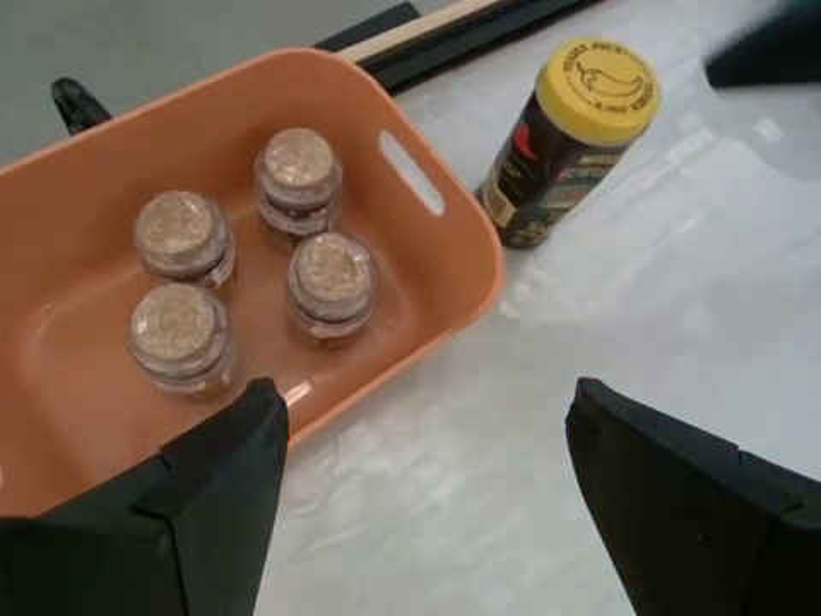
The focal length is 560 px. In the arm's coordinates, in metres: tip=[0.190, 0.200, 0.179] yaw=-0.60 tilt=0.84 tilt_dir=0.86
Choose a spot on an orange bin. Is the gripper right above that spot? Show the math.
Orange bin: pixel (28, 240)
Where the gripper would land: (354, 519)
Gap right in the image ≈ -0.144 m
Gap up in the image ≈ 0.101 m
Image right, in the arm's axes = (cos(yaw), sin(yaw)) = (cos(-0.60), sin(-0.60)) = (0.825, -0.565)
Image up, in the arm's axes = (-sin(yaw), cos(yaw)) = (0.565, 0.825)
Move = gap right × image right + gap up × image up = -0.144 × (0.825, -0.565) + 0.101 × (0.565, 0.825) = (-0.062, 0.165) m
New position = tip + move = (0.190, 0.200) + (-0.062, 0.165) = (0.128, 0.365) m
Distance to move = √((-0.062)² + 0.165²) = 0.176 m
Lined up (within 0.02 m)? 0.176 ≥ 0.02, so no
